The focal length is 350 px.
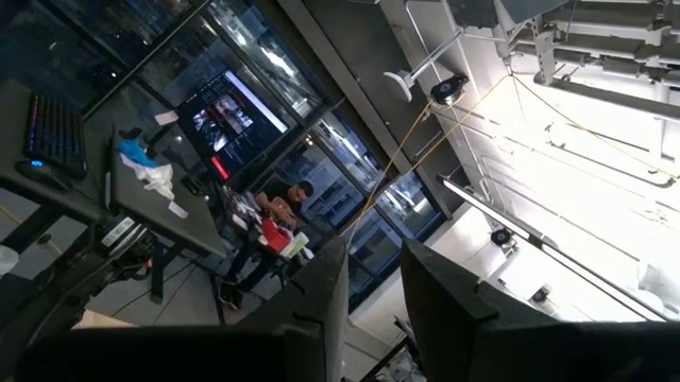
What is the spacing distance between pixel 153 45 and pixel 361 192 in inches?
100.64

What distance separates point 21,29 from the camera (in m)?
2.743

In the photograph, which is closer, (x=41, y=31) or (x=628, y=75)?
(x=628, y=75)

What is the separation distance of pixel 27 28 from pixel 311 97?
240.4 centimetres

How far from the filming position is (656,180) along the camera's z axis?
2.275 meters

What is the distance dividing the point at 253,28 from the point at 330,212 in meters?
2.093

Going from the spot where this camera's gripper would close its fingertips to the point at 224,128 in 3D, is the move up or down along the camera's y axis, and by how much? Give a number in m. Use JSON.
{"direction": "up", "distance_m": 0.252}

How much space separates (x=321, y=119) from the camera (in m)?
3.684

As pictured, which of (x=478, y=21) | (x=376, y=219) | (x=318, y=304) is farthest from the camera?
(x=376, y=219)

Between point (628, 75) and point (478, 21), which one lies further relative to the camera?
point (478, 21)

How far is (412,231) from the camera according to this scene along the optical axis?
482.7cm

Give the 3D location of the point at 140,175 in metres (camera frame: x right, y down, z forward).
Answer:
(-0.726, -0.052, 1.205)

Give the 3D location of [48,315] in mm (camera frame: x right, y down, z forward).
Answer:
(-329, 139, 376)

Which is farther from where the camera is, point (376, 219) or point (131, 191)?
point (376, 219)

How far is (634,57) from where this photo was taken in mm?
1651

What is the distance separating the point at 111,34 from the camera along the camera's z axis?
295.7 centimetres

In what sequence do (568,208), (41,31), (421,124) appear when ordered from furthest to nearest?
(421,124)
(568,208)
(41,31)

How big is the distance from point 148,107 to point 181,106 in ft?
6.924

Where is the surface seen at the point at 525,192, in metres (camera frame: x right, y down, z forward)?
(1.981, 0.025, 3.802)

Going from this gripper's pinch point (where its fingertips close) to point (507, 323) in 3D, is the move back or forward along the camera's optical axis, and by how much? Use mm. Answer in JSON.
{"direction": "back", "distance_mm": 53}

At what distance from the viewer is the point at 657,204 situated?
243.6 centimetres

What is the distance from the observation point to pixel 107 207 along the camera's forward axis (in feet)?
3.419

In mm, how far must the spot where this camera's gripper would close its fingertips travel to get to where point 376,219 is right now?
4494

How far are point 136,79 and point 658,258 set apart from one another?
15.692 feet

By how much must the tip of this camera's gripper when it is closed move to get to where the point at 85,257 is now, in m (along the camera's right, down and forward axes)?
(-0.338, 0.066, 0.318)

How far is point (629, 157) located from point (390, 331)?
390.3cm

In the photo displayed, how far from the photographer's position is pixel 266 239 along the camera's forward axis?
102.09 inches
